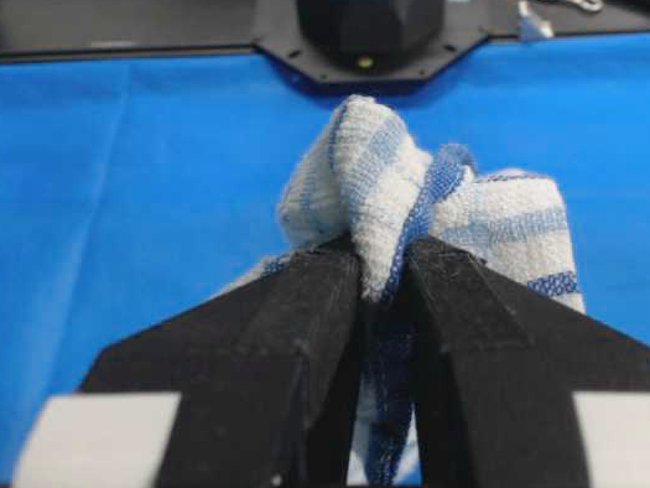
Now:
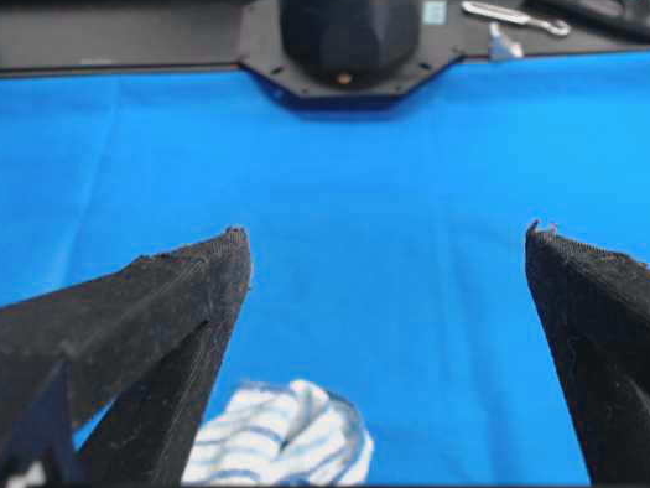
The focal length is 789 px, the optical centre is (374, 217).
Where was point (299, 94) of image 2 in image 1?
[317, 80]
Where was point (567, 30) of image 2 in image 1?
[600, 5]
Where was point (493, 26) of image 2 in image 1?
[522, 4]
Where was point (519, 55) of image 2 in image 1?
[549, 34]
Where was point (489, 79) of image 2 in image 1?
[517, 62]
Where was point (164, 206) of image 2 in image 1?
[177, 202]
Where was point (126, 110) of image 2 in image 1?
[138, 98]
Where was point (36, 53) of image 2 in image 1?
[44, 36]
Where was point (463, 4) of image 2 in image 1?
out of view
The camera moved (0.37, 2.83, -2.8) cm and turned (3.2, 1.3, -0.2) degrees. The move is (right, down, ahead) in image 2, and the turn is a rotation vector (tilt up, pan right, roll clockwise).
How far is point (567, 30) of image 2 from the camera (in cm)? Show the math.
Match in image 1: (600, 5)
Lens distortion: small
Corrected for the turn = (600, 5) rotated by (-3.2, -1.3, 0.2) degrees = (579, 53)
Shift in y = 53 - 30 = 23 px
Pixels from centre = 53 - 217 = -164 px
Depth = (focal length × move down - pixels from centre × move ahead) / shift = (789 × 2.83 - (-164) × (-2.8)) / 23 = (2232.87 - 459.2) / 23 = 1773.67 / 23 = 77.1 cm
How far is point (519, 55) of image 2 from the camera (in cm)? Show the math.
Match in image 1: (549, 34)
Lens distortion: small
Corrected for the turn = (549, 34) rotated by (-3.2, -1.3, 0.2) degrees = (529, 81)
Shift in y = 81 - 55 = 26 px
Pixels from centre = 81 - 217 = -136 px
Depth = (focal length × move down - pixels from centre × move ahead) / shift = (789 × 2.83 - (-136) × (-2.8)) / 26 = (2232.87 - 380.8) / 26 = 1852.07 / 26 = 71.2 cm
